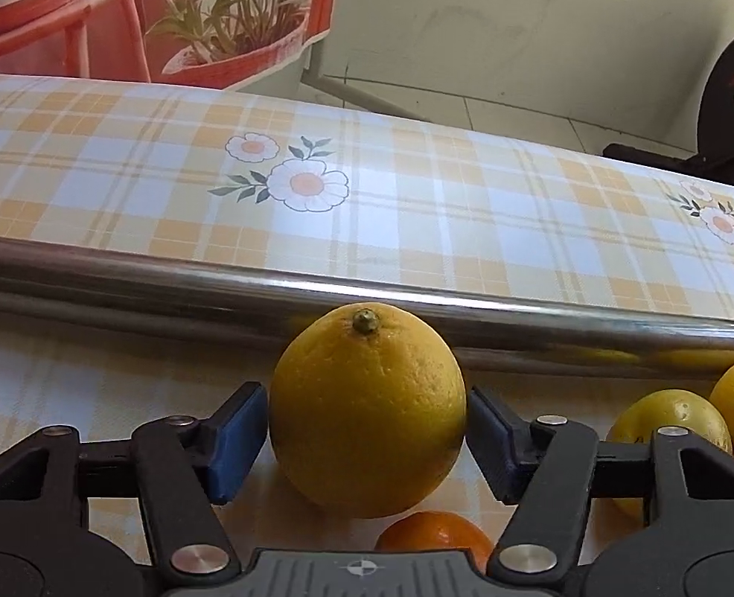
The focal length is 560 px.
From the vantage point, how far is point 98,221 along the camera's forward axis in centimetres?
21.7

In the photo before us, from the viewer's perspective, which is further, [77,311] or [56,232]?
[56,232]

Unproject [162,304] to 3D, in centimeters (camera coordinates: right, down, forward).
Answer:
(-6.7, 0.2, 17.5)

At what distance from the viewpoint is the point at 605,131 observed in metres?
1.338

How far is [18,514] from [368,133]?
26.9 cm

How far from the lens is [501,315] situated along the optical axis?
187 millimetres

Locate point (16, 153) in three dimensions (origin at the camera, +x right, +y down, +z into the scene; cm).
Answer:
(-17.9, -7.1, 23.6)

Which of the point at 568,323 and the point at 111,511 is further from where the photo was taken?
the point at 568,323

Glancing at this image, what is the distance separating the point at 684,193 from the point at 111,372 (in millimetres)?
349

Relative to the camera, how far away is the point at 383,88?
122.9cm

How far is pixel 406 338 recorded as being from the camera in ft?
0.413

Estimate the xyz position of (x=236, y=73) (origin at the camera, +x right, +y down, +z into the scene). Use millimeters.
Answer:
(-206, -351, 809)

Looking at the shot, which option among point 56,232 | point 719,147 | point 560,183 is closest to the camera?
point 56,232

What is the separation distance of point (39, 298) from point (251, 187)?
0.112 meters

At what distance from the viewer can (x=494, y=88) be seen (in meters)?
1.265

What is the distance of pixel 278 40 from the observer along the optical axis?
2.793 ft

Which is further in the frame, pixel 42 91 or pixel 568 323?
pixel 42 91

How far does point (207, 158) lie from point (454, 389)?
0.604 feet

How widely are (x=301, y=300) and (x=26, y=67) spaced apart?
1.607 feet

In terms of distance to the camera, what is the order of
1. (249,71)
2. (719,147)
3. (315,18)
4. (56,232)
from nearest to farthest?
(56,232)
(249,71)
(315,18)
(719,147)

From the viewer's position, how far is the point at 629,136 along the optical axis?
1352 mm

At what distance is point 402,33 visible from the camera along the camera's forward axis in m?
1.145

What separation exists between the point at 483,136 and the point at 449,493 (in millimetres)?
225
